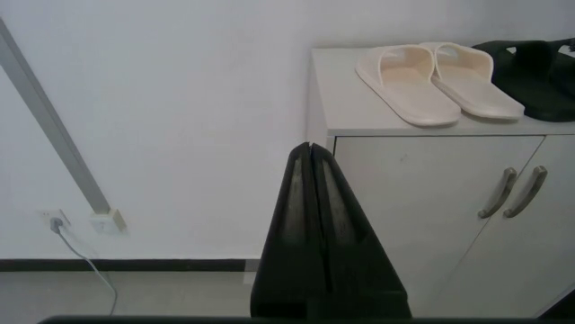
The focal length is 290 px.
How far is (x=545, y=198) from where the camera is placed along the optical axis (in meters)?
0.317

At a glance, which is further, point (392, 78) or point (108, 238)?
point (108, 238)

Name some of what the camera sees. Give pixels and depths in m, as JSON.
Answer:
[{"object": "cabinet", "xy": [431, 171], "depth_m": 0.283}]

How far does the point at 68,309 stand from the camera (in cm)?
69.8

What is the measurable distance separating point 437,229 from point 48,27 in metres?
0.578

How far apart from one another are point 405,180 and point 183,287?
0.656 m

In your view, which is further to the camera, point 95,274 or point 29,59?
point 95,274

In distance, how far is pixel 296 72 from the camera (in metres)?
0.447

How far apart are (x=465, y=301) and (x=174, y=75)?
58.6cm

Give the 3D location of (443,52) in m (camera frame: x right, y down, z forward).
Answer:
(0.170, -0.121, 0.307)

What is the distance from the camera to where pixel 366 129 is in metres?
0.250

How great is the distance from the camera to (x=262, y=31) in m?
0.412

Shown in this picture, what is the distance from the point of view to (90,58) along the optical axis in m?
0.427

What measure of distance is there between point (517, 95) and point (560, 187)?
0.117 m

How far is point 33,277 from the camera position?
0.749m

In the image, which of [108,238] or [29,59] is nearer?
[29,59]

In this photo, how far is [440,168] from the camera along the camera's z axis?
28.2cm

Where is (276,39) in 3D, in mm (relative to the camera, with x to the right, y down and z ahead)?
(-11, -183, 419)
